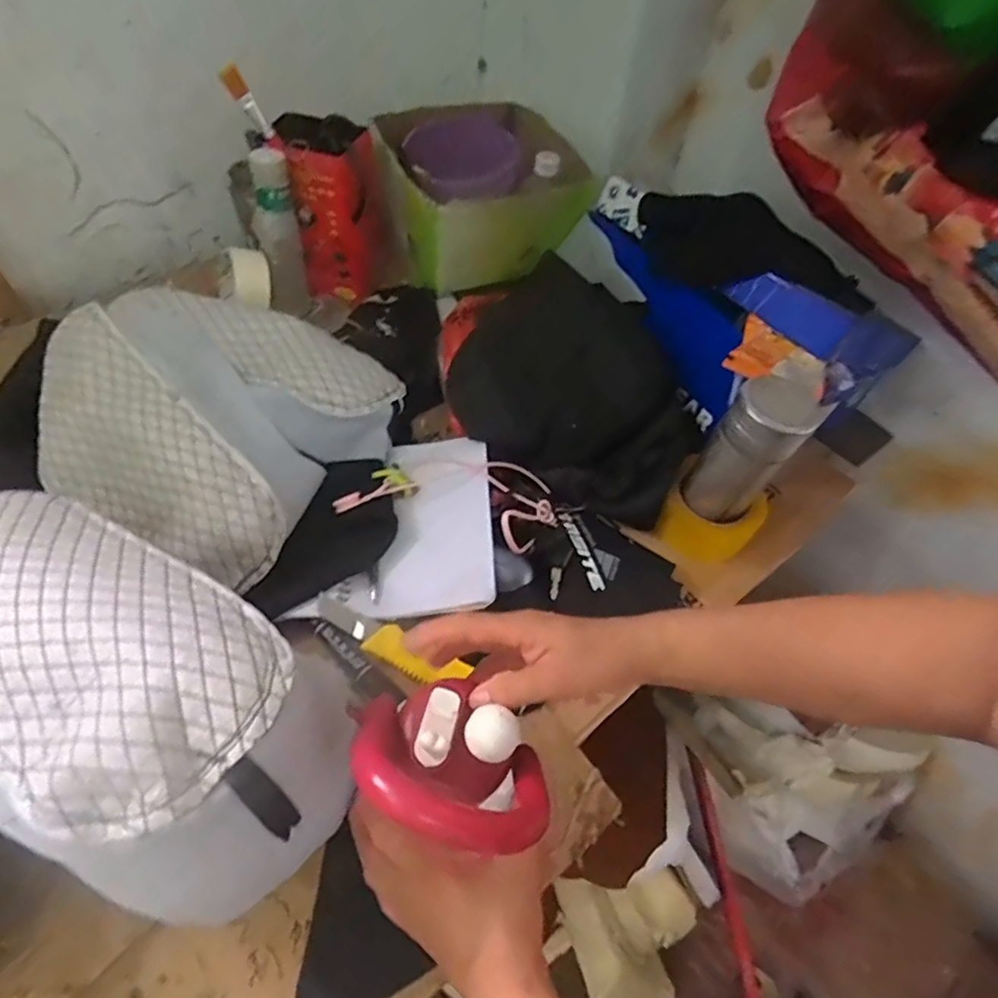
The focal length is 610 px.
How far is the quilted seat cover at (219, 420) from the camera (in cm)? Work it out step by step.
Edges: (92, 302), (385, 459)
True span ≈ 32.3 cm
Span in pixels = sqrt((385 - 92)^2 + (459 - 302)^2) = 332 px
Depth = focal length * true span / span in pixels = 610 * 32.3 / 332 = 59.3 cm
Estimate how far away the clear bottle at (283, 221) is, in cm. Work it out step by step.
Edges: (259, 146), (294, 316)
True span ≈ 21.3 cm
Span in pixels = sqrt((294 - 259)^2 + (316 - 146)^2) = 174 px
Depth = focal length * true span / span in pixels = 610 * 21.3 / 174 = 74.7 cm
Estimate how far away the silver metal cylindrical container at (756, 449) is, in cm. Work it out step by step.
Edges: (801, 381), (691, 510)
True span ≈ 16.8 cm
Span in pixels = sqrt((801 - 691)^2 + (510 - 381)^2) = 170 px
Depth = focal length * true span / span in pixels = 610 * 16.8 / 170 = 60.3 cm
